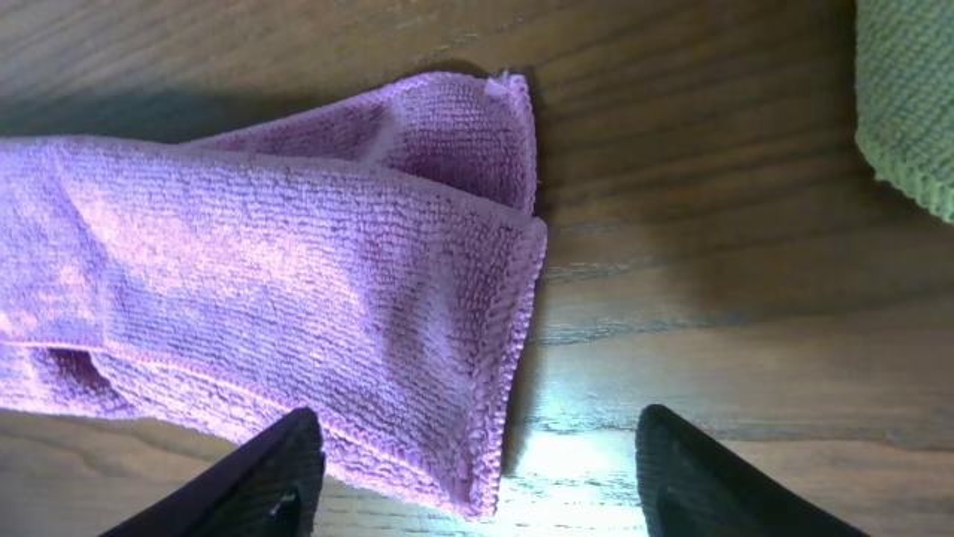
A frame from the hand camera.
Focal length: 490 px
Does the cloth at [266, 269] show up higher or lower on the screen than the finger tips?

Higher

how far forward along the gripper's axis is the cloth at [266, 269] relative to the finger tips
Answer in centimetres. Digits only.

4.5

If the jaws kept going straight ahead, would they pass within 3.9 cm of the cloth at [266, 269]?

No

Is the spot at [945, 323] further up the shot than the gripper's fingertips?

Yes

